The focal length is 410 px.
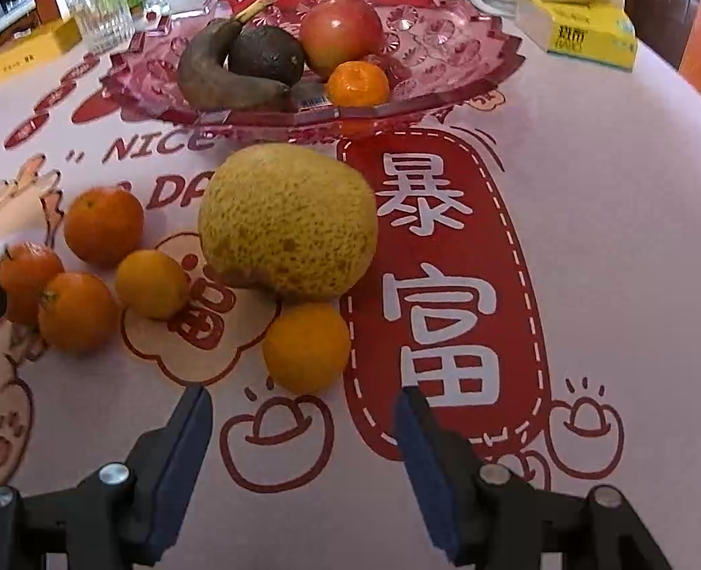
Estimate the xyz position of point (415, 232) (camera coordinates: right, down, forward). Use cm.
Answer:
(3.4, -2.7, 21.0)

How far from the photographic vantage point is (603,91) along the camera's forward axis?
329 millimetres

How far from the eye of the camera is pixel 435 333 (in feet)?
0.58

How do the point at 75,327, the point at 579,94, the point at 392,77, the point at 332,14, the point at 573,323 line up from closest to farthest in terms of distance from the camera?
the point at 75,327 < the point at 573,323 < the point at 332,14 < the point at 392,77 < the point at 579,94

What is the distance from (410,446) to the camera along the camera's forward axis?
0.10 meters

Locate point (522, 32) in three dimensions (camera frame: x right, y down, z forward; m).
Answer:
(0.226, -0.313, 0.409)

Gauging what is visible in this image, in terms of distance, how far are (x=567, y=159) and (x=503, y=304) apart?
0.478ft

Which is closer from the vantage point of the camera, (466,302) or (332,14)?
(466,302)

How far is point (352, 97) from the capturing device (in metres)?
0.24

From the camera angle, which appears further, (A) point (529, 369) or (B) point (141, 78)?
(B) point (141, 78)

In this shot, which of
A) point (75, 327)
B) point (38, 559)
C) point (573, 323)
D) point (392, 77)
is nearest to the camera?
point (38, 559)

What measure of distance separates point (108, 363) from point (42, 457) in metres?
0.06

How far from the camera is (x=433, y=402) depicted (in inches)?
6.24

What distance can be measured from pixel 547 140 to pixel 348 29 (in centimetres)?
16.6

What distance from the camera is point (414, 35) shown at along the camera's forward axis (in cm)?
29.3

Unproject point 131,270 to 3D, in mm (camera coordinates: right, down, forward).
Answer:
(-97, -7, 164)

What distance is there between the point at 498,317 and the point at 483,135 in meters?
0.15

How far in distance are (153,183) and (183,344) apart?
4.93 inches

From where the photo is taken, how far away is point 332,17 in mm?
252

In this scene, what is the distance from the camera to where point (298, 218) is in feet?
0.44

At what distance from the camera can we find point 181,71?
22.8cm

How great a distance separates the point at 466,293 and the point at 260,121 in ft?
0.40

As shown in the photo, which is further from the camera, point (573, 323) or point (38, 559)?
point (573, 323)
